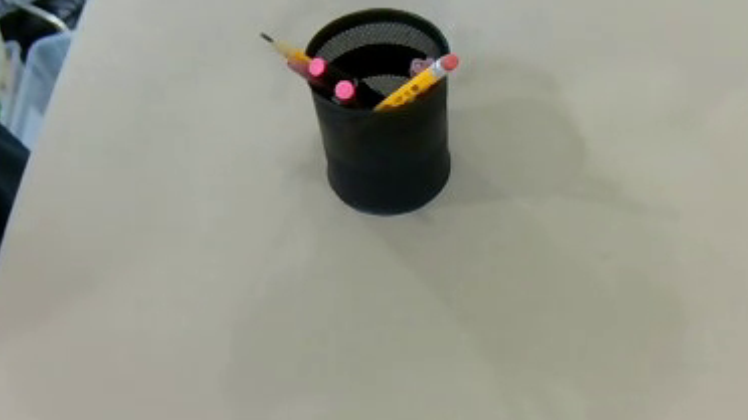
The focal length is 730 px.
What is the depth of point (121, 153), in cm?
52.1
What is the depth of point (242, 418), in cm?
41.3
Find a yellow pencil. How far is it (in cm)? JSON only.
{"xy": [445, 65], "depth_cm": 37.4}
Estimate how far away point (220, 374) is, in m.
0.428
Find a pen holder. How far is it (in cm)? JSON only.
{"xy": [389, 155], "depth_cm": 41.6}
